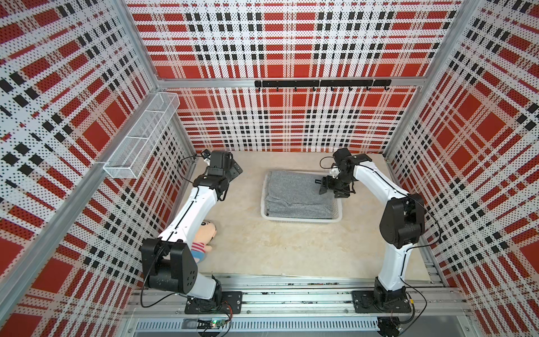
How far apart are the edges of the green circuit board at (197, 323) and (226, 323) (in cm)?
12.1
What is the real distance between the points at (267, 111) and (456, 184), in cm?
87.3
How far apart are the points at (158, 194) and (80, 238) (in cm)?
37.9
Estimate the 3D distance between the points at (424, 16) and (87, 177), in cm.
123.4
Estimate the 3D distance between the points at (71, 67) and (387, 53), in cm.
106.5
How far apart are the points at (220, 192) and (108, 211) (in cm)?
39.6
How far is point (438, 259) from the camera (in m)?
0.883
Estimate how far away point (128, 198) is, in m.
0.757
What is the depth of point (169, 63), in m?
0.861
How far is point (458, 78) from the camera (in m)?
0.782
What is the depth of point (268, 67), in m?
0.882
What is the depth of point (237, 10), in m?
0.728
